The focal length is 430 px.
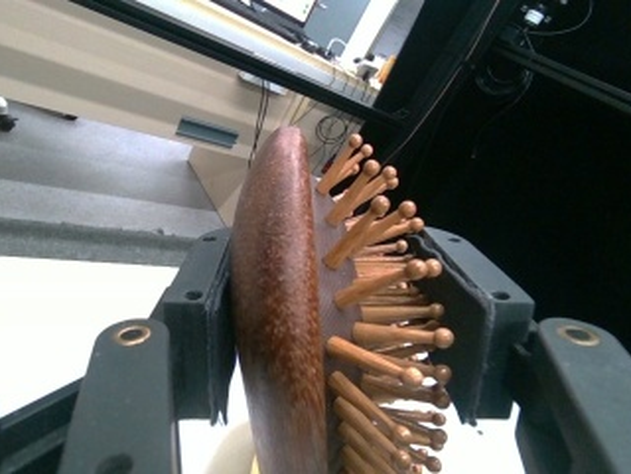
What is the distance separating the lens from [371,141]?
1.388m

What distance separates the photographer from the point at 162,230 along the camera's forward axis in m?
1.480

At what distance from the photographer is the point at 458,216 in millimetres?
1425

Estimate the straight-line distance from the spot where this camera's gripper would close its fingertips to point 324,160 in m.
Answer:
1.653

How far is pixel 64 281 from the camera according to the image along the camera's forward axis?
0.317 m

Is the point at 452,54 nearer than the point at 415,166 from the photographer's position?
Yes

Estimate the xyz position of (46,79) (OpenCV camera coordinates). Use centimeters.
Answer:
(-71.2, -41.5, 107.5)

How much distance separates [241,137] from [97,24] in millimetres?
559

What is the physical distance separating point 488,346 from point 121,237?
141.5cm

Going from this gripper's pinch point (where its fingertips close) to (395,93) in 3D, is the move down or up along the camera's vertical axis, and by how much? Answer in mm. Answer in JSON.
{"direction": "up", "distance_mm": 440}

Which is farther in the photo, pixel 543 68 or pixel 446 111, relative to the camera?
pixel 446 111

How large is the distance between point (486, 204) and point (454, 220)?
0.372ft

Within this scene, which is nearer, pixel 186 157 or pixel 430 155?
pixel 430 155

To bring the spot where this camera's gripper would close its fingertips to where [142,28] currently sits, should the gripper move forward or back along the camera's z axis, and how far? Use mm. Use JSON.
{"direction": "forward", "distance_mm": 709}

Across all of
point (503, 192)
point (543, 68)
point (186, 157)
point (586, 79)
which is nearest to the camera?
point (586, 79)

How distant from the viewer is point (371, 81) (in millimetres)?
1585

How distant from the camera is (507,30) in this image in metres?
1.262

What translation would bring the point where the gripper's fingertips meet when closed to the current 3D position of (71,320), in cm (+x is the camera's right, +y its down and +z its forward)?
(-16.9, 5.0, 16.9)

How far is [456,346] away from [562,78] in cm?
129.9

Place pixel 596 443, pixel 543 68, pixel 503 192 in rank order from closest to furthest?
pixel 596 443, pixel 543 68, pixel 503 192

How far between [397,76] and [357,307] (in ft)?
4.268

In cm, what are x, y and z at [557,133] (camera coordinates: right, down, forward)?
(65.7, -28.3, 121.4)

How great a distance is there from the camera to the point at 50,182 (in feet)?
4.490

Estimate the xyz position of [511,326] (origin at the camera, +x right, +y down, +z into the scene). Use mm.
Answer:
(36, 17, 82)

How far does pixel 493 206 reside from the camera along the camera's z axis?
134.3 centimetres

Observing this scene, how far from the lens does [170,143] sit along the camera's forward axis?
208.4cm

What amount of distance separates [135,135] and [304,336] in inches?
83.67
